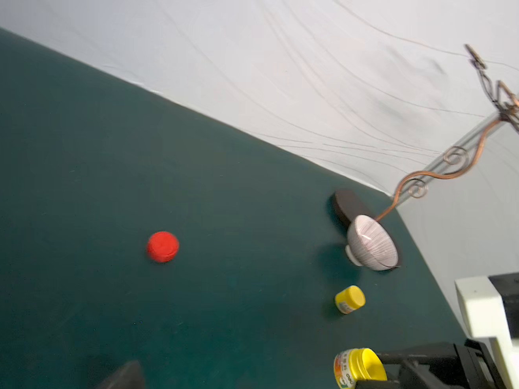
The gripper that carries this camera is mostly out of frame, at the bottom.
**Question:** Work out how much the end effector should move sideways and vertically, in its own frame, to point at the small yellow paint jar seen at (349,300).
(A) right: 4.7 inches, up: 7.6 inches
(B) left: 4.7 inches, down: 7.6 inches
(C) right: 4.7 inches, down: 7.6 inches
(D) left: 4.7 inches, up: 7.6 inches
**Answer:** (C) right: 4.7 inches, down: 7.6 inches

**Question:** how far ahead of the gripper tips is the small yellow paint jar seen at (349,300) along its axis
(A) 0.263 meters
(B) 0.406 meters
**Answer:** (A) 0.263 meters

